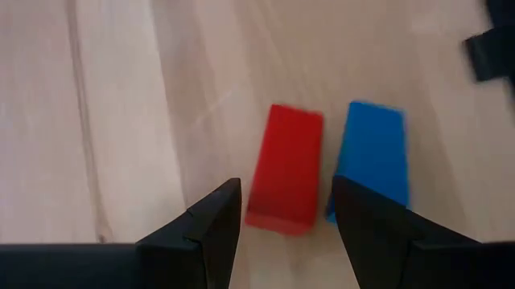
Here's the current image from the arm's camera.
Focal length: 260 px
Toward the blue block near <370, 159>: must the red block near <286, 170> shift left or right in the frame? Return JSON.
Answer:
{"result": "right"}
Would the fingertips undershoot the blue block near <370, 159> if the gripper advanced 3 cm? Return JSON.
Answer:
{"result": false}
